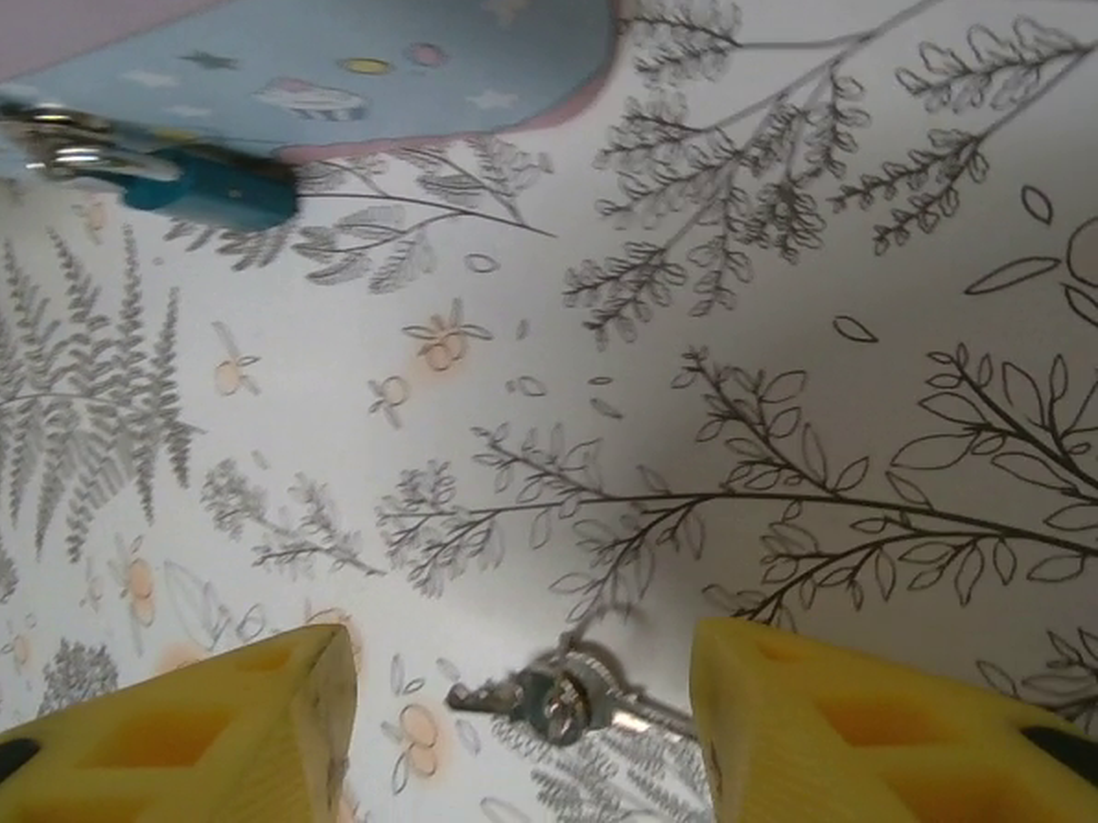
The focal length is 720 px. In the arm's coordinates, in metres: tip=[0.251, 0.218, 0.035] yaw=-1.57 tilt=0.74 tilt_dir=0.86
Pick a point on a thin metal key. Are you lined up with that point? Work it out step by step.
Thin metal key: pixel (568, 695)
Where the gripper would land if lowered straight down: (610, 606)
Offset right in the image ≈ -0.008 m
Offset up in the image ≈ -0.016 m
Image right, in the arm's axes = (cos(yaw), sin(yaw)) = (cos(-1.57), sin(-1.57)) = (0.001, -1.000)
Image up, in the arm's axes = (-sin(yaw), cos(yaw)) = (1.000, 0.001)
Move = offset right × image right + offset up × image up = -0.008 × (0.001, -1.000) + (-0.016) × (1.000, 0.001) = (-0.016, 0.008) m
New position = tip + move = (0.251, 0.218) + (-0.016, 0.008) = (0.235, 0.226) m
Length of the move = √((-0.016)² + 0.008²) = 0.018 m
Lined up (within 0.02 m)? 0.018 < 0.02, so yes
